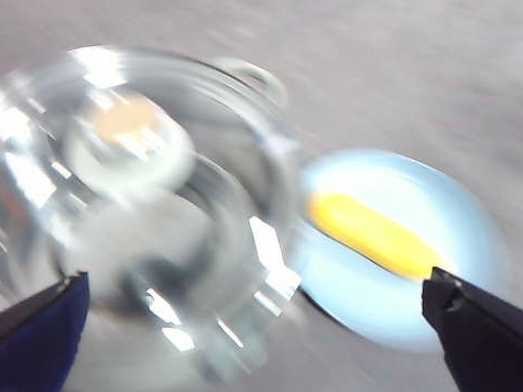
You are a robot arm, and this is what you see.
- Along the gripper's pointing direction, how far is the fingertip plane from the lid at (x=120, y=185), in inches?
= 6.6
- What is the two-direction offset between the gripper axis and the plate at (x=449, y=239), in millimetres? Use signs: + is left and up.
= [-184, -149]
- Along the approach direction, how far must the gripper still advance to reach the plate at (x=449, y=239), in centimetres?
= 32.2
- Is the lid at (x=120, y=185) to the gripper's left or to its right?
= left
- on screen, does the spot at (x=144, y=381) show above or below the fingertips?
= below
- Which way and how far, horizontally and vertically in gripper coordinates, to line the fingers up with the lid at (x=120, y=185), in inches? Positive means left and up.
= [3.3, -1.4]
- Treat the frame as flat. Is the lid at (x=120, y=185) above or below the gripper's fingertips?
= above
